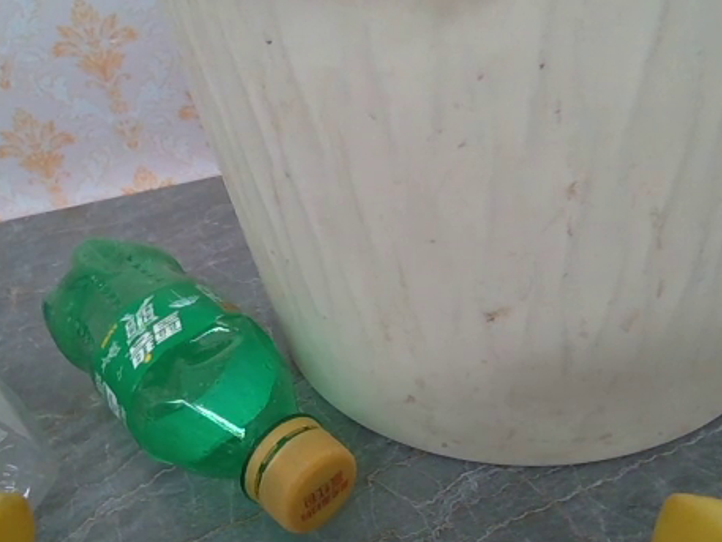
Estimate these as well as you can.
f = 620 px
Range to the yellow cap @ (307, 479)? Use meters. 0.175 meters.
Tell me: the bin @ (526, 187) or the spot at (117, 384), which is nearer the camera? I'd say the bin @ (526, 187).
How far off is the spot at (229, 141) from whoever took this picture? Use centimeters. Approximately 18.2 centimeters.
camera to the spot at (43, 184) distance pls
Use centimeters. 48.0 centimeters or so.
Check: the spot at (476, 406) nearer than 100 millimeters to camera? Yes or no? No
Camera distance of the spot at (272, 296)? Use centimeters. About 23.1 centimeters from the camera.
